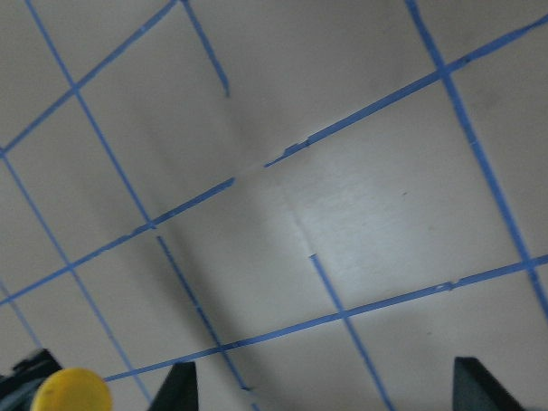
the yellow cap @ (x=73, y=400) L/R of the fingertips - left
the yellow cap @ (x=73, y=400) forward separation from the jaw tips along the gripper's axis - 0.091 m
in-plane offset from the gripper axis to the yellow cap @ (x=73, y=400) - 0.146 m left, 0.062 m down
